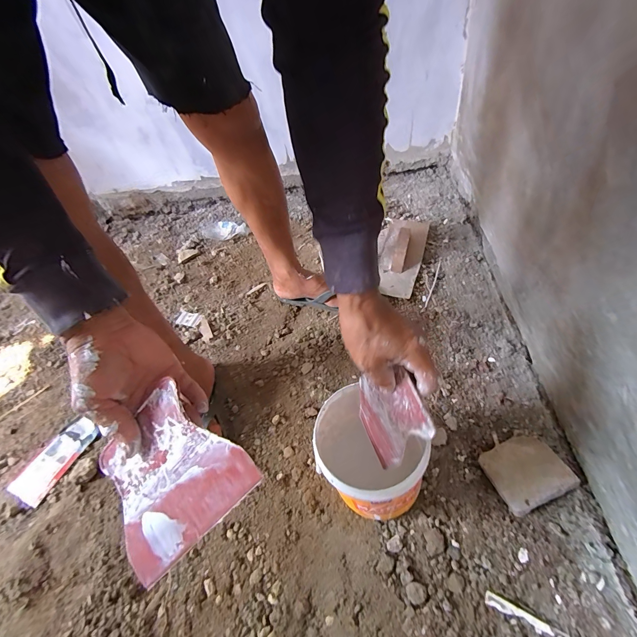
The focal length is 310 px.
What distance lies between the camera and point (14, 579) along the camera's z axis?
1.616 ft

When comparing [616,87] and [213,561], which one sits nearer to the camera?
[616,87]

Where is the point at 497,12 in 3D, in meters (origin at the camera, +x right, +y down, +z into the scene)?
(0.380, -0.651, 0.657)

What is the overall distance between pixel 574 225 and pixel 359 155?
35.8 centimetres

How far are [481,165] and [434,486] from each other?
2.514 feet

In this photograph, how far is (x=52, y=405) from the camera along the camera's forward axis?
724 millimetres

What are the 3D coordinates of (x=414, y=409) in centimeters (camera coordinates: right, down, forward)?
(10.5, 10.0, 33.7)

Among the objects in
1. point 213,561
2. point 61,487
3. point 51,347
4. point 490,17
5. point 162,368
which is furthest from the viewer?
point 51,347

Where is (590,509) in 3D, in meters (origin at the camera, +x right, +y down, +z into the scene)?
(0.381, 0.268, 0.433)

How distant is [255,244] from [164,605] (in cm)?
89.1

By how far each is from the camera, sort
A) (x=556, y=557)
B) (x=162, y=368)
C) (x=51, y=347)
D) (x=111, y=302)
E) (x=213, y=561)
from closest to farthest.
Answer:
(x=111, y=302) → (x=162, y=368) → (x=556, y=557) → (x=213, y=561) → (x=51, y=347)

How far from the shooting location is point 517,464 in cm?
46.9

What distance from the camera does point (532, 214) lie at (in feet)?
1.837

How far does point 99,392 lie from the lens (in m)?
0.281

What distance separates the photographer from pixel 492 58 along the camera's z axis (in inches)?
27.20

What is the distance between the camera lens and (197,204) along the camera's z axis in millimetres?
1179

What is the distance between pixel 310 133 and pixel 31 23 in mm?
375

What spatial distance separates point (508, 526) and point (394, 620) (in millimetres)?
207

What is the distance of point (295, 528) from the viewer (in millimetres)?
491

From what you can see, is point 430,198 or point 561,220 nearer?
point 561,220

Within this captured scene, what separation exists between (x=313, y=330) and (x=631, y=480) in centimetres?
57.2

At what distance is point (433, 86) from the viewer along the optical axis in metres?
0.937

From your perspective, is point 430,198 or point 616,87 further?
point 430,198
